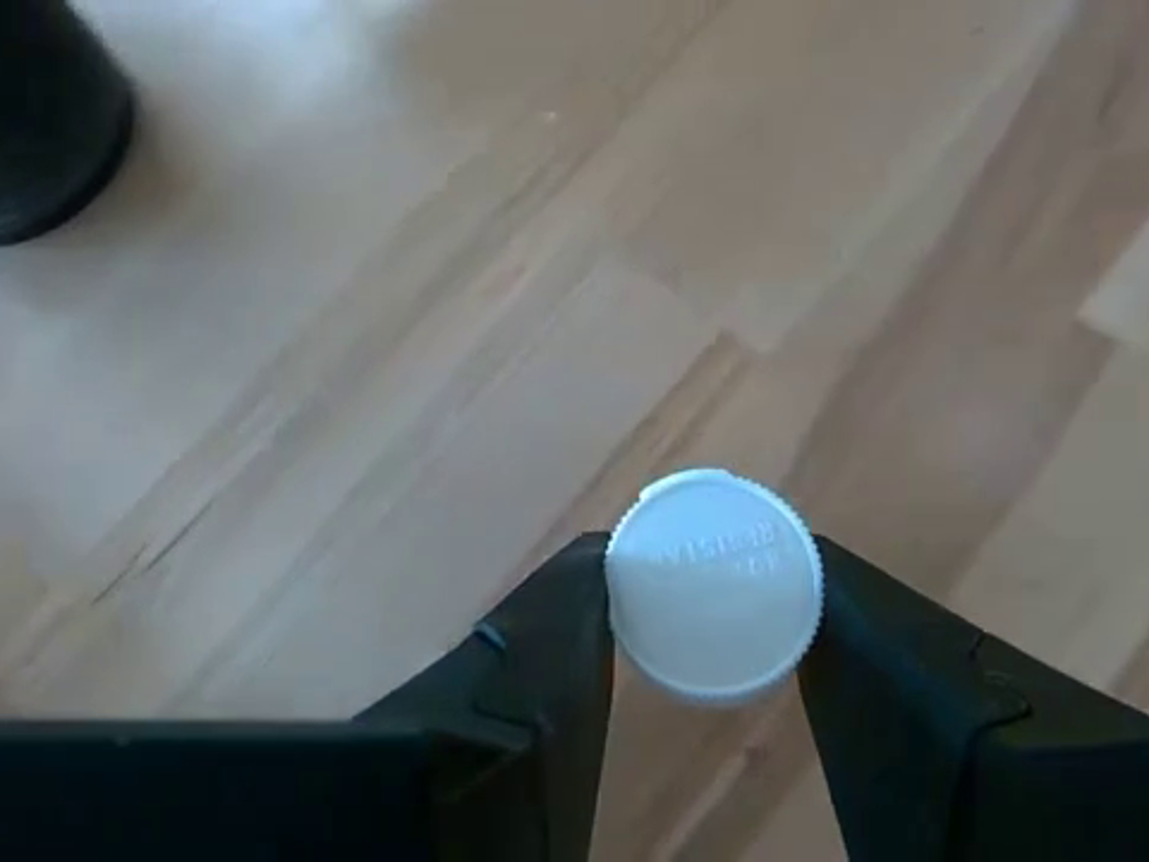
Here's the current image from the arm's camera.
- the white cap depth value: 9 centimetres
